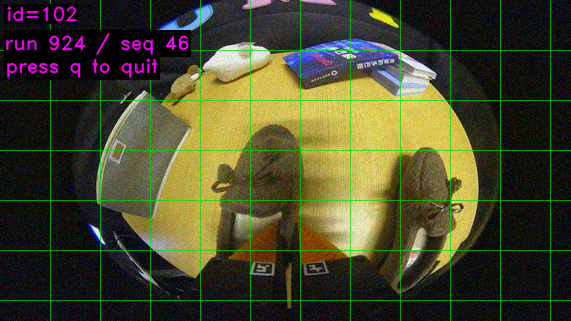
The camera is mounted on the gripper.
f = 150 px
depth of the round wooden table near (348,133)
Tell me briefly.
About 21 centimetres from the camera.
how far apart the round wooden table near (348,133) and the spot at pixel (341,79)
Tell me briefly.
Looks like 18 centimetres.
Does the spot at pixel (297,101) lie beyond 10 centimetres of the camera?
Yes.
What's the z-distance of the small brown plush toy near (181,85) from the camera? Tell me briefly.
Looks like 35 centimetres.
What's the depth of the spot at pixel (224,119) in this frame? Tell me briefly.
Looks like 28 centimetres.
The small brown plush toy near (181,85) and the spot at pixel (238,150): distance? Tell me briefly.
Approximately 46 centimetres.
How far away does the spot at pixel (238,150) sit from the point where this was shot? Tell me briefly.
Estimated at 24 centimetres.
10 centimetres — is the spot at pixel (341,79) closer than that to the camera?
No.
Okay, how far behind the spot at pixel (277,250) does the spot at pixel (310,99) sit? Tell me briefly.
That's about 16 centimetres.
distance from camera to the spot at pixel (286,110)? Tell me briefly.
I'd say 25 centimetres.
